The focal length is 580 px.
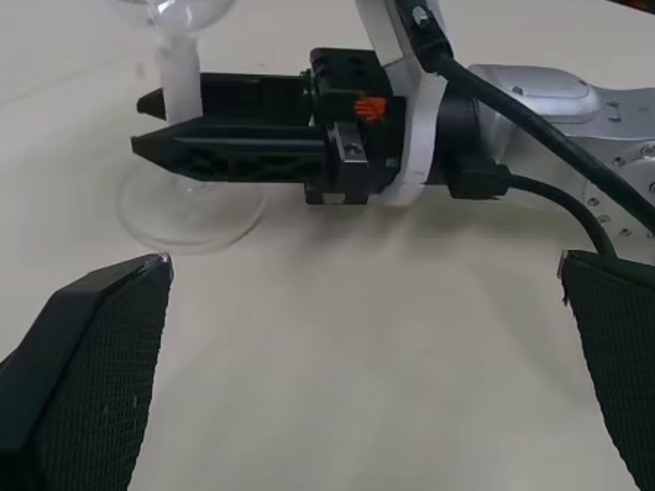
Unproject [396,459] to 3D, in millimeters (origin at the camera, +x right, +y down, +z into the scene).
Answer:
(24, 73, 199)

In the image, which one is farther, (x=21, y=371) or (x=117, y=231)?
(x=117, y=231)

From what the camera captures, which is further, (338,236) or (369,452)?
(338,236)

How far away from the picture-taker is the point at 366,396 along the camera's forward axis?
21.6 centimetres

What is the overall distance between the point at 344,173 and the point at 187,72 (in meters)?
0.070

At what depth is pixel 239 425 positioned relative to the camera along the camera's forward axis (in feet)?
0.654

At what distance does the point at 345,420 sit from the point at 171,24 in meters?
0.149

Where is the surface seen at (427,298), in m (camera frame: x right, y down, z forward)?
(0.044, 0.023, 0.256)

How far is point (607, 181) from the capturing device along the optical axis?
0.192 m

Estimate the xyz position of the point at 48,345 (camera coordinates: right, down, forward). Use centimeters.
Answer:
(-3.3, 1.2, 6.7)

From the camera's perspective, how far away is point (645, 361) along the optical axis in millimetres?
80

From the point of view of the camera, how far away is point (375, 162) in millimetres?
225

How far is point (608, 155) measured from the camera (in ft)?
0.763

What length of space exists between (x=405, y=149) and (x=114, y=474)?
0.564 feet

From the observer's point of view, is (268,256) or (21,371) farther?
(268,256)

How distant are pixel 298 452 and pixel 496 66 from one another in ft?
0.566

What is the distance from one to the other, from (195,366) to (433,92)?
132 millimetres

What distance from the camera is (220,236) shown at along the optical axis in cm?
26.3

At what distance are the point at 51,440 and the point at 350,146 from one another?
0.175 metres

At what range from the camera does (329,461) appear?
195mm

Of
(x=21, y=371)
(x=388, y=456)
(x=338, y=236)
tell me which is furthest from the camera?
(x=338, y=236)

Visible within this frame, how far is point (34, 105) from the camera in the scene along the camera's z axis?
316 millimetres

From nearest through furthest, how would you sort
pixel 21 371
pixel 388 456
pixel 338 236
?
1. pixel 21 371
2. pixel 388 456
3. pixel 338 236
